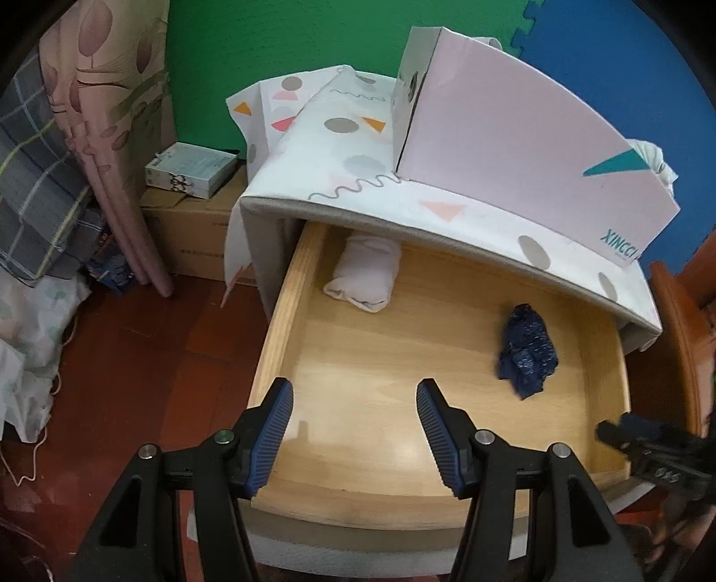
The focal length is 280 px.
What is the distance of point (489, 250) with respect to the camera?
157 millimetres

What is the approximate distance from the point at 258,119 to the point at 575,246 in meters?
0.431

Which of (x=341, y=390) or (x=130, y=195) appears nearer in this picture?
(x=341, y=390)

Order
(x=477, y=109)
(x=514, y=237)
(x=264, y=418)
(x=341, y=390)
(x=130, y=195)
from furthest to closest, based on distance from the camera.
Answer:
(x=130, y=195) → (x=341, y=390) → (x=514, y=237) → (x=477, y=109) → (x=264, y=418)

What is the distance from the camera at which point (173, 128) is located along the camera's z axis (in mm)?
426

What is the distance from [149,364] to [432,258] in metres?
0.626

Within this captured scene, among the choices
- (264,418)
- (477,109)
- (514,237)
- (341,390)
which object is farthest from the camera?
(341,390)

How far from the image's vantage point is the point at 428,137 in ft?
0.479

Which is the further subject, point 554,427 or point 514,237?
point 554,427

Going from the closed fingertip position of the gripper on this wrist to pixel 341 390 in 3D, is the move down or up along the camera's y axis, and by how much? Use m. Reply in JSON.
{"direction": "down", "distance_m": 0.039}

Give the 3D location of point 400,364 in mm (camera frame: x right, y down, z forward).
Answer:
(46, 55, 259)

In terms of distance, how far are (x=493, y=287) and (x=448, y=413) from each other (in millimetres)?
288

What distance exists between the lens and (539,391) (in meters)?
0.244

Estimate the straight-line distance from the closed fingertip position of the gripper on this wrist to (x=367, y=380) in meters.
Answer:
0.121

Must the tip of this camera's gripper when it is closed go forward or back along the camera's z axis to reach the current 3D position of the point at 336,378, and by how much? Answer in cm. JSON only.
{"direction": "forward", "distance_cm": 11.2}

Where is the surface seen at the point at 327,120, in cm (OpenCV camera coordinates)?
(-2.4, -17.1, 21.0)

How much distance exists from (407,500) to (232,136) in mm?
679

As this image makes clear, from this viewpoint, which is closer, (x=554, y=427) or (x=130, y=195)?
(x=554, y=427)

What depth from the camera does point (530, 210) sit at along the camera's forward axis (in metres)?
0.176

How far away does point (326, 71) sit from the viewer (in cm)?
31.4

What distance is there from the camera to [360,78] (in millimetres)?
285

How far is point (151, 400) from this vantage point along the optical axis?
18.33 inches

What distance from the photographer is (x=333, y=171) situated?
0.558 ft

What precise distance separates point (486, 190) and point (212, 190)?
49.8 centimetres

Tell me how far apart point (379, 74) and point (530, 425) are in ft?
1.896

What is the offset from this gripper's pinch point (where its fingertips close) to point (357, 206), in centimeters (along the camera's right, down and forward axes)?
(0.3, -9.5, 2.5)

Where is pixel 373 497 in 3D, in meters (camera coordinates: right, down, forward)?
(0.016, 0.154, 0.184)
